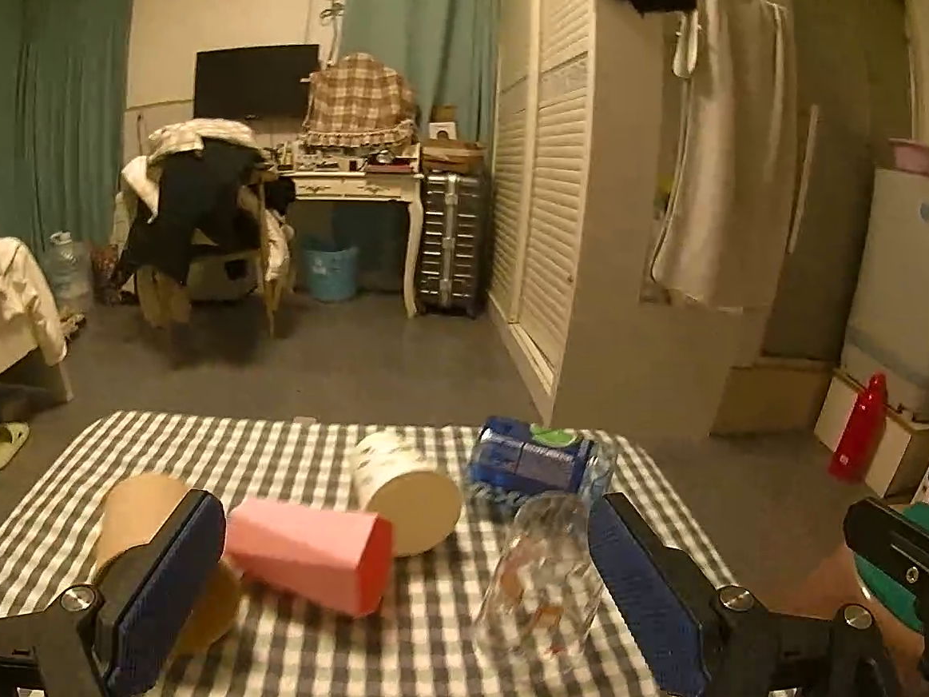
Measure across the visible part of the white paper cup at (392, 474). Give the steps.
Physical size ≈ 9.7 cm
Edges: (366, 437), (441, 542)
Size in the image = √((441 − 366)² + (542 − 437)²) = 129 px
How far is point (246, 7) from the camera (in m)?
2.197
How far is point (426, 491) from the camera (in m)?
0.320
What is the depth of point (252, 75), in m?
2.331
